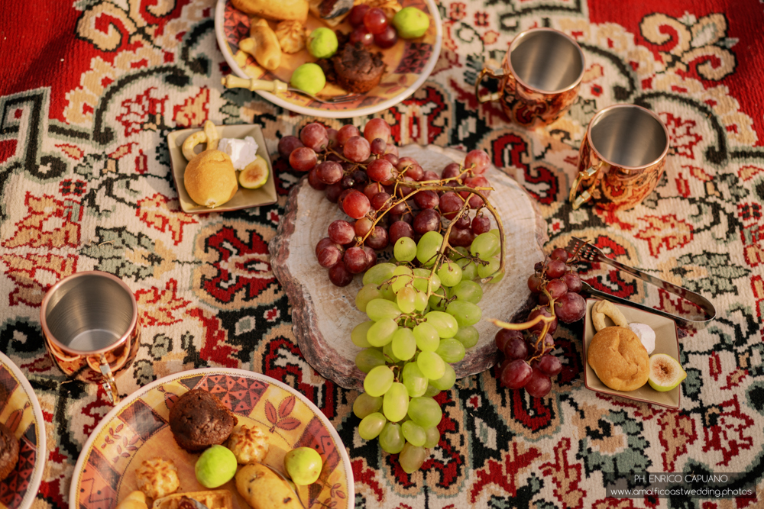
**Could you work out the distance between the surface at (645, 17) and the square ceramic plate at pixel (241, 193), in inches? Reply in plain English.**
About 22.2 inches, straight-line.

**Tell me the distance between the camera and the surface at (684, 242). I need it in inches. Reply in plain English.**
Approximately 33.9 inches.

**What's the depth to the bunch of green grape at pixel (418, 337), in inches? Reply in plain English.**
The depth is 27.8 inches.

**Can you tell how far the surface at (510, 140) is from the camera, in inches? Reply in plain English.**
Roughly 35.8 inches.

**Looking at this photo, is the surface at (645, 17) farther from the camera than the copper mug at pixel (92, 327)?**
yes

